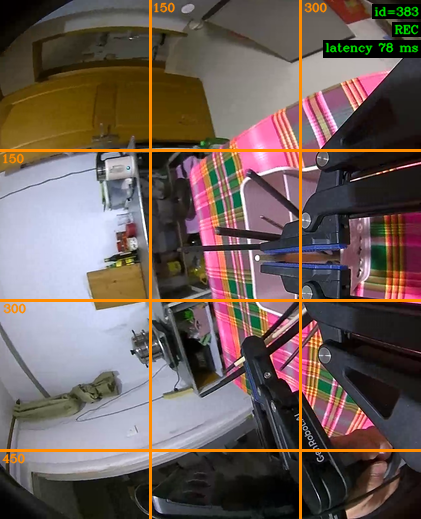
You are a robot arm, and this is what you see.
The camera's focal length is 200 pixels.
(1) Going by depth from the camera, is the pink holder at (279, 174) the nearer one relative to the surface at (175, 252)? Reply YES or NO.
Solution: YES
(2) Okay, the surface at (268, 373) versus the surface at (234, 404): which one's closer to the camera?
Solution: The surface at (268, 373)
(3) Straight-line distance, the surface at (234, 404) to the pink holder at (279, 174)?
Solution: 1.50 meters
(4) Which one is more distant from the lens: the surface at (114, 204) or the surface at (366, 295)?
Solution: The surface at (114, 204)
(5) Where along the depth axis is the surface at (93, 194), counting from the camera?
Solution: 1.30 meters
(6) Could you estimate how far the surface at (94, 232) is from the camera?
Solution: 1.33 meters
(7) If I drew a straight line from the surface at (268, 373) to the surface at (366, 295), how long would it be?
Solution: 0.21 meters
